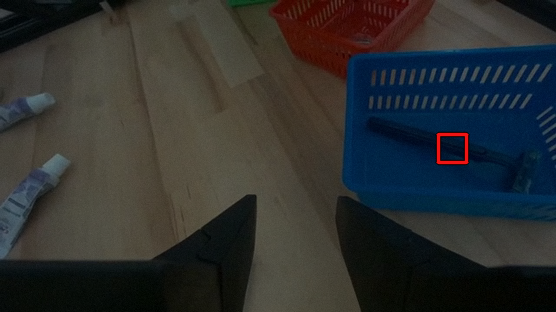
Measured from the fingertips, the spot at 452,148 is 155mm away.
